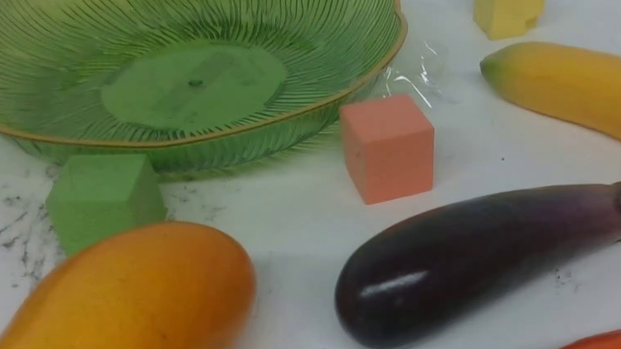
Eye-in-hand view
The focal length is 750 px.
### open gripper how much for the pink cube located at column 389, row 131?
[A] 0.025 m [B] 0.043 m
B

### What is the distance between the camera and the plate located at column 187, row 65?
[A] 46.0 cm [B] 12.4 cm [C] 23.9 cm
A

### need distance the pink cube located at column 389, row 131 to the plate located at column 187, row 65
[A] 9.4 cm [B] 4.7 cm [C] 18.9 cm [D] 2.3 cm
C

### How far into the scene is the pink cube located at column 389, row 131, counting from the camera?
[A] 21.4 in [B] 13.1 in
B

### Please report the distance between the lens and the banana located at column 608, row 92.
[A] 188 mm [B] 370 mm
B

